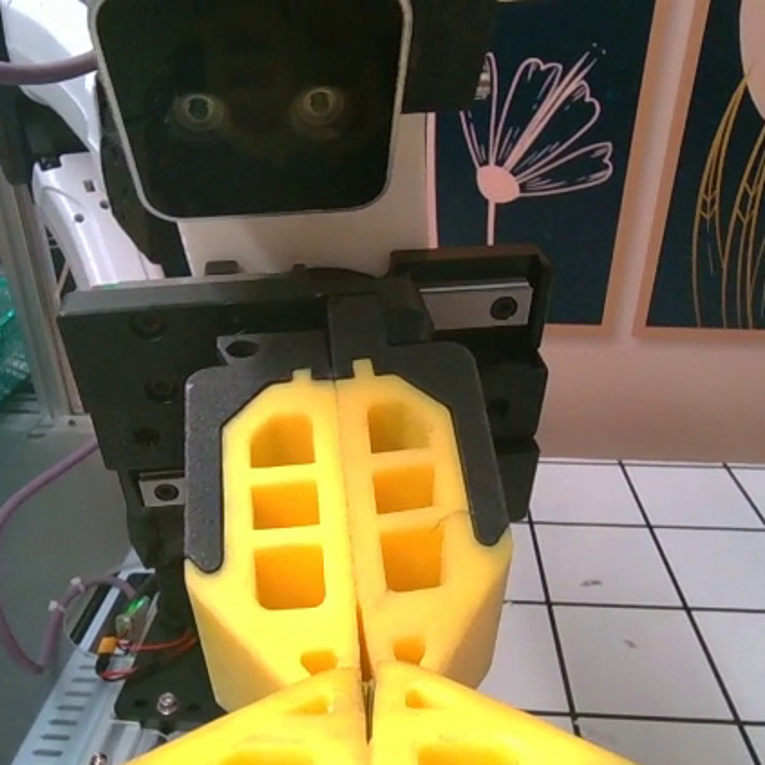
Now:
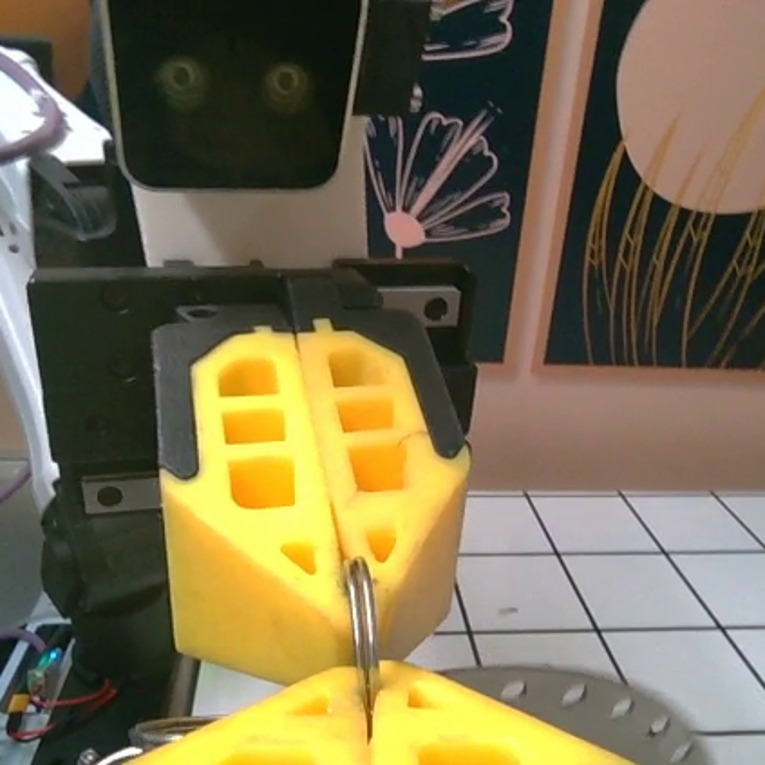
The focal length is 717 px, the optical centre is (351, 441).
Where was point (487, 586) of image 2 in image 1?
[570, 557]
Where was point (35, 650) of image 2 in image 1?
[125, 596]
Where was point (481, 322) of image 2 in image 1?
[579, 282]
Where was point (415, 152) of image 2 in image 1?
[510, 101]
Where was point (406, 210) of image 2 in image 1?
[499, 164]
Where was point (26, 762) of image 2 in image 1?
[111, 700]
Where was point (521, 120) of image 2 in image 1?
[628, 61]
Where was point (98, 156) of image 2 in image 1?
hidden
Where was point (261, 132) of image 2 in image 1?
moved
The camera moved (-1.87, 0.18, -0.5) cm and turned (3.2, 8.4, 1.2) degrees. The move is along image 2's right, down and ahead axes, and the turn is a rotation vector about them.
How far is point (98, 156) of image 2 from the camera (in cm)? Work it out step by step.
In image 1: hidden, so can't triangulate
Depth ≈ 31.4 cm
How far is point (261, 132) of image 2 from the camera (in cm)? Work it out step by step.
In image 1: it moved, so can't triangulate
Depth ≈ 13.6 cm
